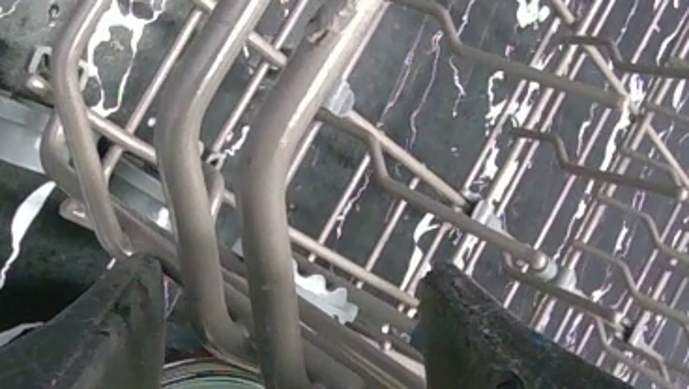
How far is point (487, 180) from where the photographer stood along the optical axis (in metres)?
0.398

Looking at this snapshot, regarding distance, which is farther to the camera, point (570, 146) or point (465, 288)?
point (570, 146)

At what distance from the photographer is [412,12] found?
32.5 cm

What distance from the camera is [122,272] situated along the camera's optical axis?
0.131 m

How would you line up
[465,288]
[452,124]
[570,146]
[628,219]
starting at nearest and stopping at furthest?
1. [465,288]
2. [452,124]
3. [570,146]
4. [628,219]

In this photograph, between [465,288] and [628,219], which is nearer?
[465,288]

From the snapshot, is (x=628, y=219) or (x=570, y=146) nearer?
(x=570, y=146)

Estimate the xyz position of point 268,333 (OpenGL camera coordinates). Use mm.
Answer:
(-11, -20, -116)

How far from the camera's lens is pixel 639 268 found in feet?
1.810

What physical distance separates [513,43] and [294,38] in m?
0.132

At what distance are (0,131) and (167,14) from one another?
0.206 feet

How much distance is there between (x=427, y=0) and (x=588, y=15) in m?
0.109

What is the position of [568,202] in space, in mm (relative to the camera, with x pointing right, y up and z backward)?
(125, -4, -459)

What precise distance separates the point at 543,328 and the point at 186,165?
1.348ft

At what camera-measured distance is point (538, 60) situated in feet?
1.278

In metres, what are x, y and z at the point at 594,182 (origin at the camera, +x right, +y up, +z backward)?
(0.142, 0.007, -0.466)

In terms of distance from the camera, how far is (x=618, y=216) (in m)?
0.505

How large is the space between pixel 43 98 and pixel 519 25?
8.91 inches

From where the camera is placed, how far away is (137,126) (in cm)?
25.2

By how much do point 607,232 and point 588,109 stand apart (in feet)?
0.319

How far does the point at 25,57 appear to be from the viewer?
22.4 centimetres

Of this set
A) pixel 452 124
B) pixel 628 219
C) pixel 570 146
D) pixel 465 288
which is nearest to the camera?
pixel 465 288

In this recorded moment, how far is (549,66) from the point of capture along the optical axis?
400 mm
